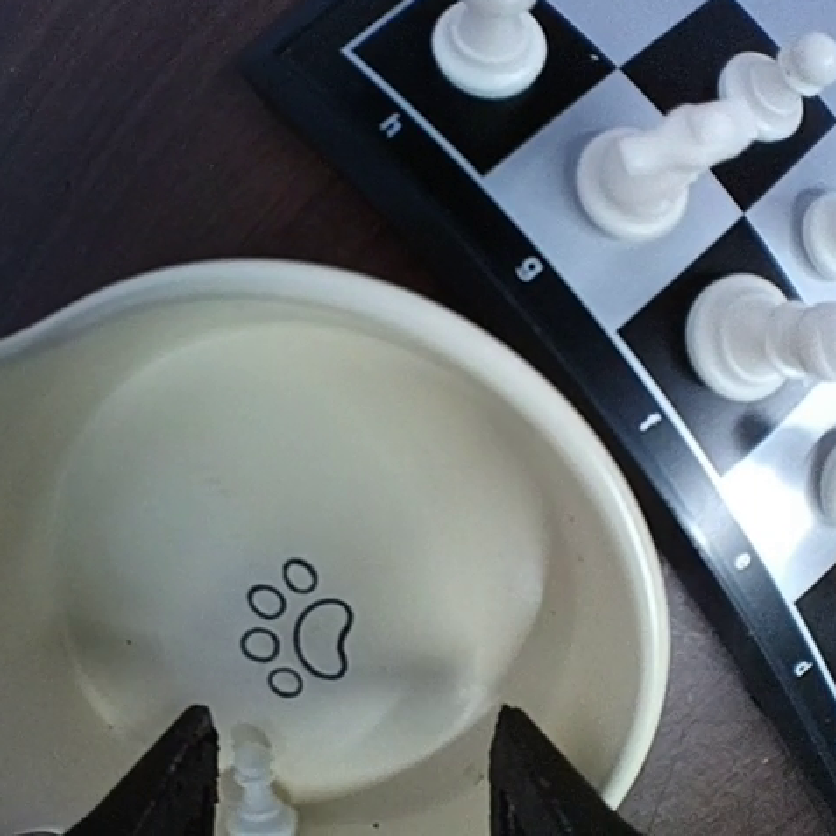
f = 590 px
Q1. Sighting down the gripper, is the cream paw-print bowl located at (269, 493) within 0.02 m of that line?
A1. No.

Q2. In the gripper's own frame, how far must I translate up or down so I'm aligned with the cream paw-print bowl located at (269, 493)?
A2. The gripper should go 0.033 m up.

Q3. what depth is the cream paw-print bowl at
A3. Roughly 0.105 m from the viewpoint.

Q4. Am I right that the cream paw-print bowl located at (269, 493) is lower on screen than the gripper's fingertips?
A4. No.

